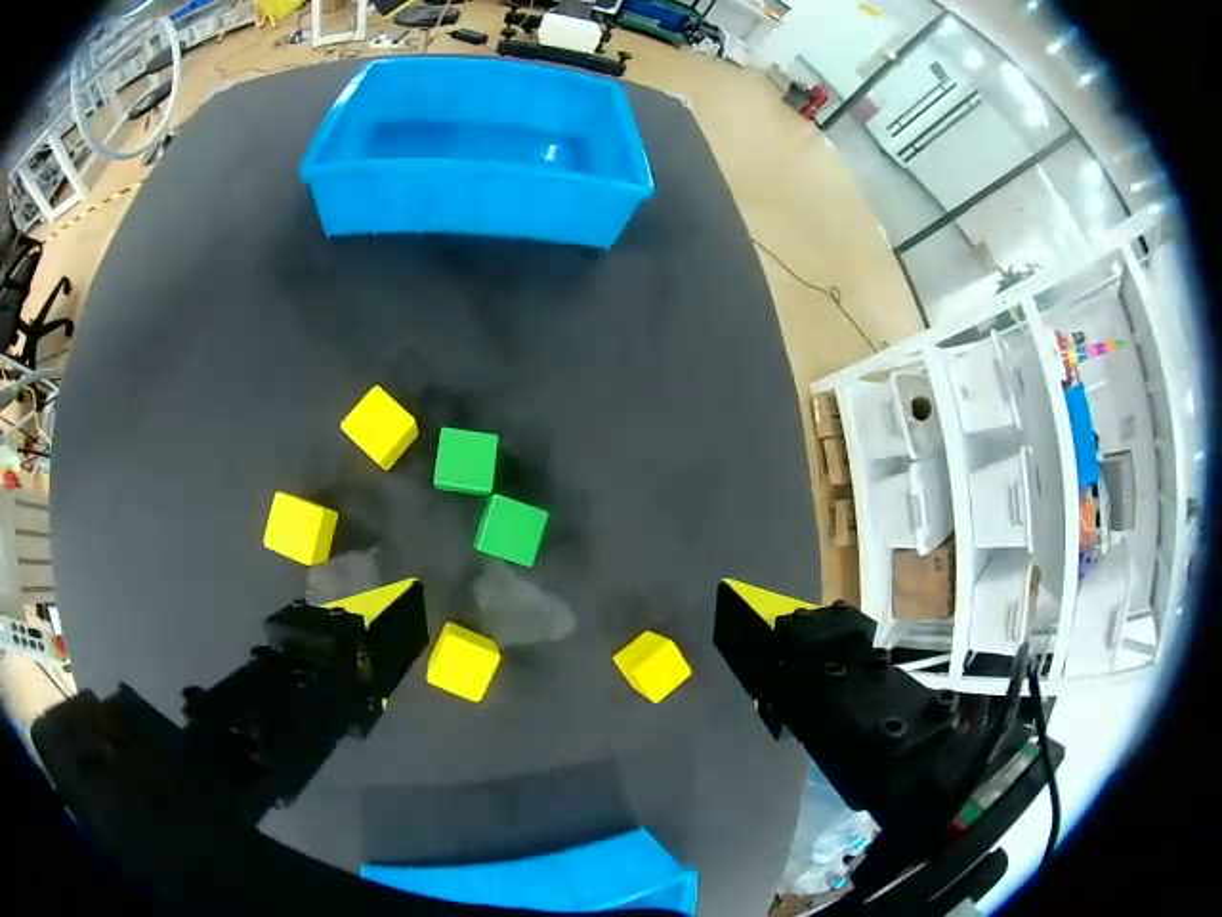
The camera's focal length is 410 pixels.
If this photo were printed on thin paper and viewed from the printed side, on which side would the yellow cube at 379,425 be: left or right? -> left
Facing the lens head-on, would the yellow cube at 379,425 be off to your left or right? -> right
